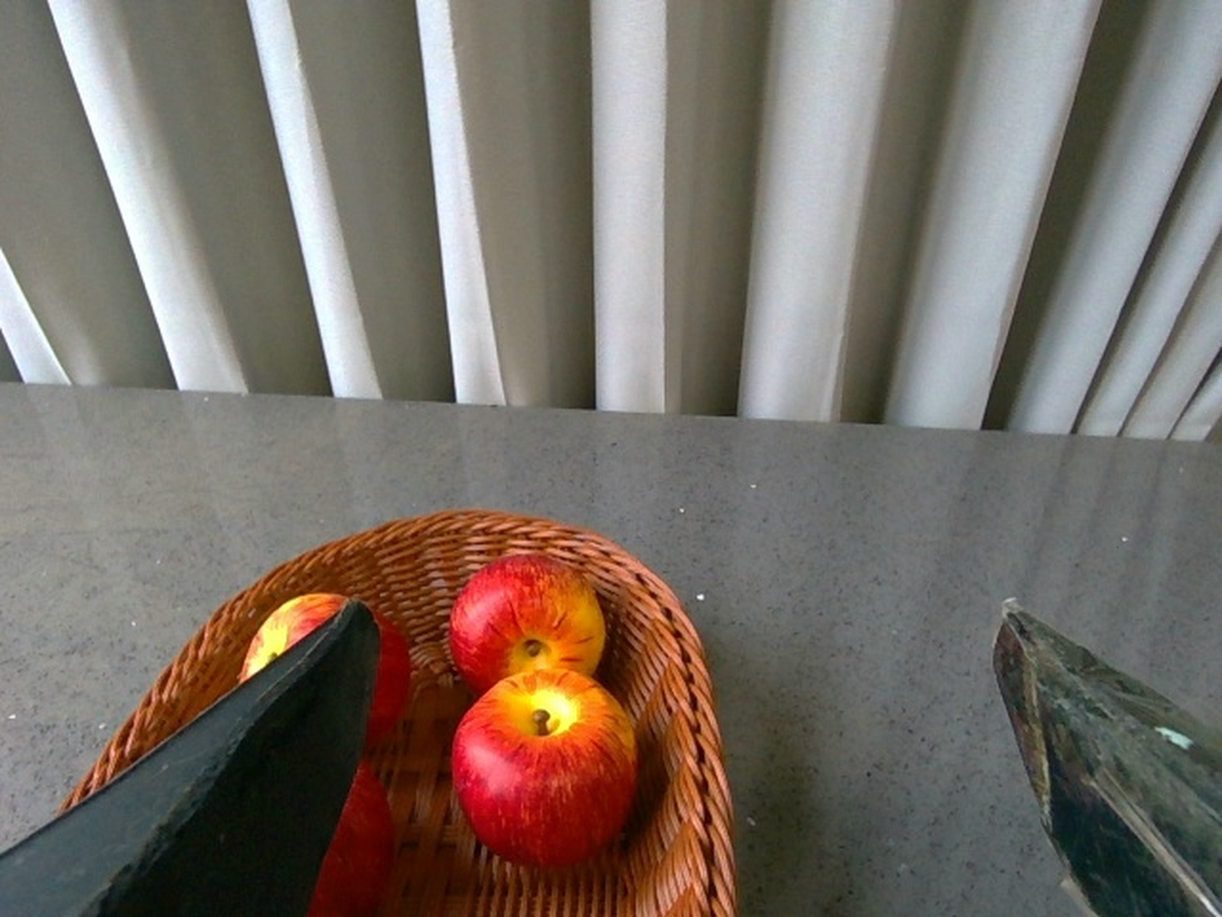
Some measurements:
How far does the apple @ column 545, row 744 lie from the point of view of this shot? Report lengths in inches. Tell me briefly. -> Looks like 10.8 inches.
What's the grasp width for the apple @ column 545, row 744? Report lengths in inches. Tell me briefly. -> Roughly 2.7 inches.
